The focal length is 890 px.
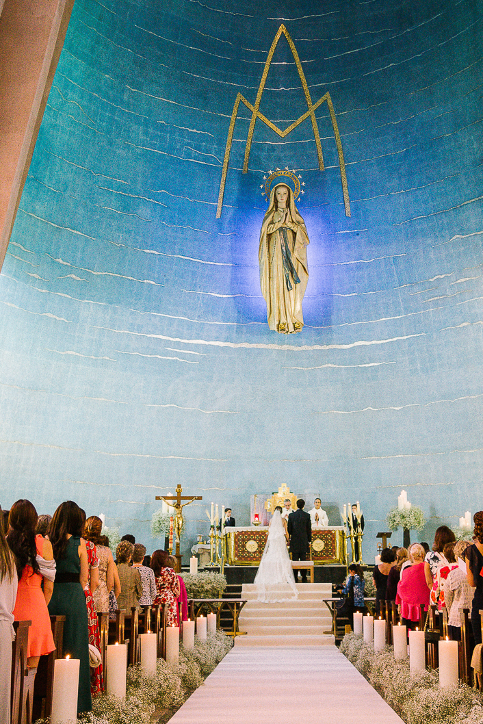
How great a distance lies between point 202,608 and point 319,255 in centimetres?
814

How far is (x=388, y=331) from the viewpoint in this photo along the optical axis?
56.0ft

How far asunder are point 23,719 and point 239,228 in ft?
46.8

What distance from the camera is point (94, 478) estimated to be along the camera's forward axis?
16.0 m

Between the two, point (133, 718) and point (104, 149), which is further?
point (104, 149)

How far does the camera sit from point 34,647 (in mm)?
4552

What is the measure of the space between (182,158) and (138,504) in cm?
667

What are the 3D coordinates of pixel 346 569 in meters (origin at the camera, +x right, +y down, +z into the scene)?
(1.80, 3.53, 15.26)

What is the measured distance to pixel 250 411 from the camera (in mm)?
17661

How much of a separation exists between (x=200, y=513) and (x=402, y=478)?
152 inches

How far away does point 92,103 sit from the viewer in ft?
51.1

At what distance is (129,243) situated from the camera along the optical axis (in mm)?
16662

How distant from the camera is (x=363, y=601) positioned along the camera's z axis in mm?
11976

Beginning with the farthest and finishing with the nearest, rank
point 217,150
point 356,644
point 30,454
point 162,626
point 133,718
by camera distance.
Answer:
point 217,150 → point 30,454 → point 356,644 → point 162,626 → point 133,718

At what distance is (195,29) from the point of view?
16967mm

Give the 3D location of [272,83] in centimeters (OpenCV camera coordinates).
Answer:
(64, -575, 1797)

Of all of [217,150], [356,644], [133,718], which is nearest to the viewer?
[133,718]

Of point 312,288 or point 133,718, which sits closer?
point 133,718

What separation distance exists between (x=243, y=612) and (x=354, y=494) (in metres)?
4.56

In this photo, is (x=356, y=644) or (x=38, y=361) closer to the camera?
(x=356, y=644)

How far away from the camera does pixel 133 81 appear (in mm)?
16203

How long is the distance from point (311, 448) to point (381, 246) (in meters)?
4.20

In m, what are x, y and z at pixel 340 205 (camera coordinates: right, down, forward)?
(2.02, -3.19, 17.86)
